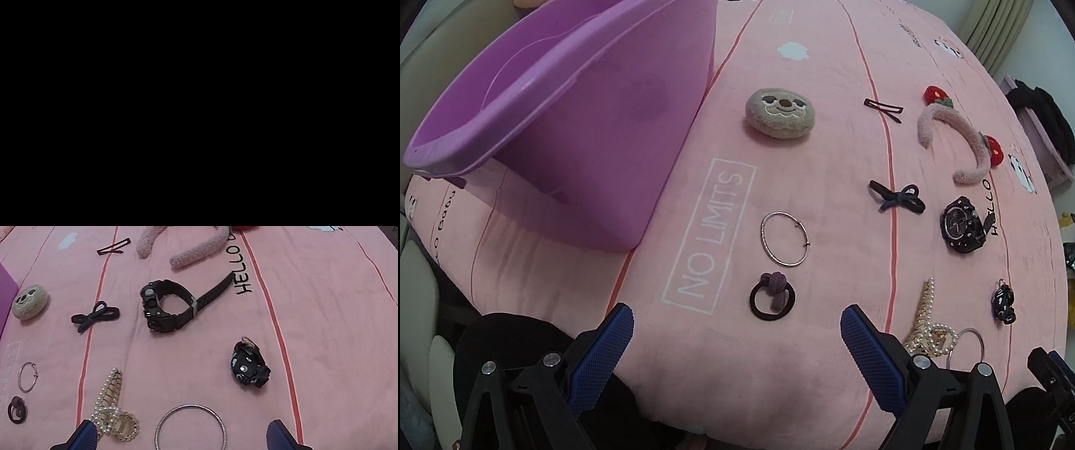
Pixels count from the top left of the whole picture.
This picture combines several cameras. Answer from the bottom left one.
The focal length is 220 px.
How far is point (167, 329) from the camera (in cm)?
26.0
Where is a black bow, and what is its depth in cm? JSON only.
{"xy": [95, 317], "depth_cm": 28.7}
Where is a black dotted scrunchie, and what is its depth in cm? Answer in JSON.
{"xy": [248, 367], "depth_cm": 21.3}
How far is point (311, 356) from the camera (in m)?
0.224
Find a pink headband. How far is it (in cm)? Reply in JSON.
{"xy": [184, 233], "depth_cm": 34.2}
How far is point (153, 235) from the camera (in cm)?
34.3
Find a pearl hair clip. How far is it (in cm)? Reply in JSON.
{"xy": [113, 410], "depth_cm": 21.6}
